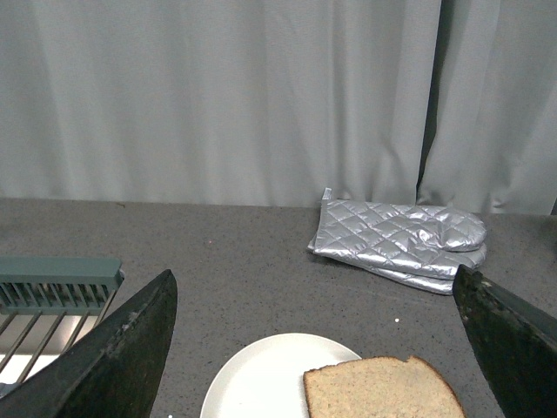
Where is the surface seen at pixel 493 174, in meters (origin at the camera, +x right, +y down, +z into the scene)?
(0.391, -0.072, 0.627)

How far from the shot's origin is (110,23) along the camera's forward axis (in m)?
0.49

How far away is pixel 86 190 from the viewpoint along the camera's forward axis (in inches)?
25.20

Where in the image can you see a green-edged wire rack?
[47,296]

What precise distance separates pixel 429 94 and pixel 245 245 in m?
0.36

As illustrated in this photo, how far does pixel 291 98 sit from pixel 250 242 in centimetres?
23.4

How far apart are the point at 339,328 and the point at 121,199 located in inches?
18.26

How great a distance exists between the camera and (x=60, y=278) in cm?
44.5

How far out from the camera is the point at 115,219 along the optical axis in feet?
1.96

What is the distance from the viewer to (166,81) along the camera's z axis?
1.745 ft

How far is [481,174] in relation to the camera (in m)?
0.63

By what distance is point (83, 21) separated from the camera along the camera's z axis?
1.608ft

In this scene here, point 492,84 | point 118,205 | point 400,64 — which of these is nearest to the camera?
point 400,64

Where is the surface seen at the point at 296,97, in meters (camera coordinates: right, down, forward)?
(0.028, -0.181, 0.539)

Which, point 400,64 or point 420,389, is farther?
point 400,64

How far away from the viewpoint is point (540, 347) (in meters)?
0.07

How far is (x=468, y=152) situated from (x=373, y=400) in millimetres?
444

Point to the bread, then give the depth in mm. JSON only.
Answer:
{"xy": [384, 390], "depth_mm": 325}

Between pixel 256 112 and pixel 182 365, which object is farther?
pixel 256 112
